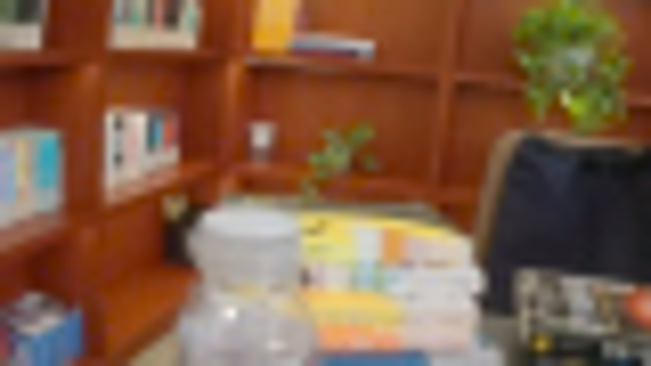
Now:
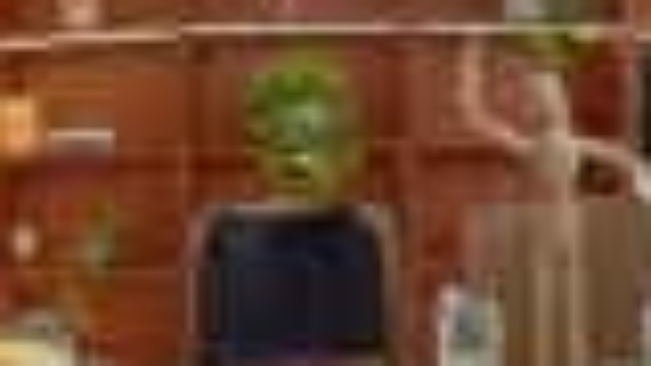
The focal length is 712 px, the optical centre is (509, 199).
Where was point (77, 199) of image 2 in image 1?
[326, 103]
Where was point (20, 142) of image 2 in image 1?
[276, 40]
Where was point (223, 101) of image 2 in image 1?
[492, 32]
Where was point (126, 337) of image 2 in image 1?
hidden
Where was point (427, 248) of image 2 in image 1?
out of view
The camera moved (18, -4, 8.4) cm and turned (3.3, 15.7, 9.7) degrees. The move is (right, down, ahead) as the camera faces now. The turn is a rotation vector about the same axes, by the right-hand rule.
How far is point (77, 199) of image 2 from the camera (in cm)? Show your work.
Same point in image 1: (326, 103)
Lens distortion: too large to triangulate
Estimated depth ≈ 234.7 cm
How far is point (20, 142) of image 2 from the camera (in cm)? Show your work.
Same point in image 1: (276, 40)
Lens distortion: too large to triangulate
Estimated depth ≈ 217.7 cm
